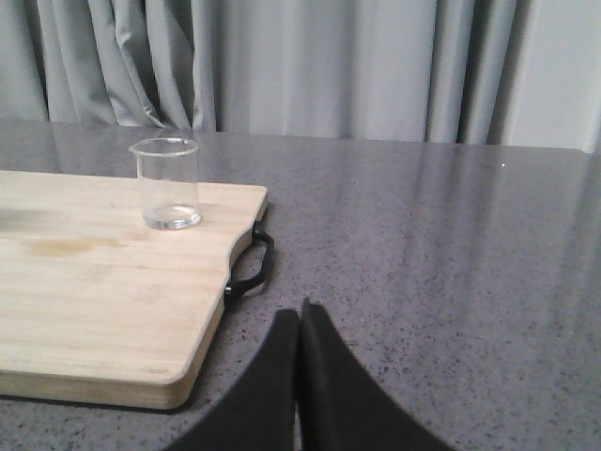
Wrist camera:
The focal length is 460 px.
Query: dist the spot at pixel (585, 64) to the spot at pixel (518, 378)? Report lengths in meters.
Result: 0.615
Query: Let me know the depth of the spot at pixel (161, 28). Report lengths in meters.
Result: 0.694
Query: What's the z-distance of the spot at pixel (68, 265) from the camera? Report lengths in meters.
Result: 0.303
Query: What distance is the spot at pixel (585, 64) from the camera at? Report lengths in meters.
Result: 0.683
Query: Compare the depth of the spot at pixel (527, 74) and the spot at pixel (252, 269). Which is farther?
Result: spot at pixel (527, 74)
